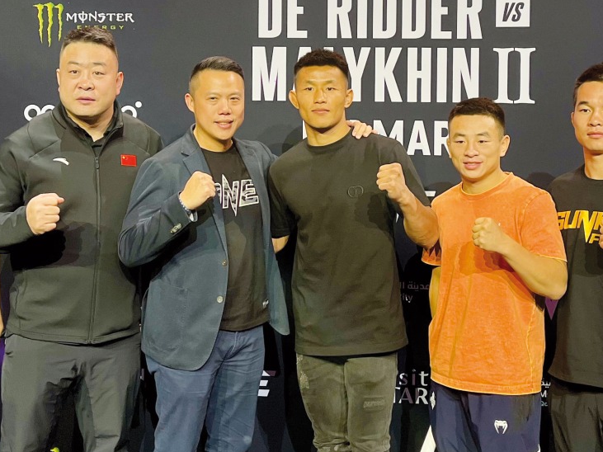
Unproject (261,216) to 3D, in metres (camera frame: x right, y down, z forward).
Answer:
(-0.14, -0.03, 2.60)

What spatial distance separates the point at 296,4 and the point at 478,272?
4.79ft

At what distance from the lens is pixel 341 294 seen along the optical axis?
2547 mm

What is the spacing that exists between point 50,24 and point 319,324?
6.02ft

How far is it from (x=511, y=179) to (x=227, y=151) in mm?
993

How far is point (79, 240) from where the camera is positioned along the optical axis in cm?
250

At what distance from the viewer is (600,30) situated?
3.12m

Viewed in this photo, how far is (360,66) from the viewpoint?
3183 mm

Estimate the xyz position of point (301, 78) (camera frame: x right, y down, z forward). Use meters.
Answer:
(0.00, -0.52, 2.57)

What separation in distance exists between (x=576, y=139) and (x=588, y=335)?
3.29 ft

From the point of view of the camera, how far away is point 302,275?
262 centimetres

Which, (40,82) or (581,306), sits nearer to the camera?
(581,306)

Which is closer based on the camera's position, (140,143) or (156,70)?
(140,143)

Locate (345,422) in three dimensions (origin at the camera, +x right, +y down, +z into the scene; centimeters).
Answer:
(16, 71, 261)

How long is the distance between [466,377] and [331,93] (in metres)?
1.07

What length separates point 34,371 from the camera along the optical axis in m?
2.43

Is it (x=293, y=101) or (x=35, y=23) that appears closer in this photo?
(x=293, y=101)

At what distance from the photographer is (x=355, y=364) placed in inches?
99.4

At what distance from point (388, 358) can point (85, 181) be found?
4.03 feet

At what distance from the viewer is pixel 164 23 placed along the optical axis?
3204 millimetres

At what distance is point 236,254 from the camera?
2.53 meters
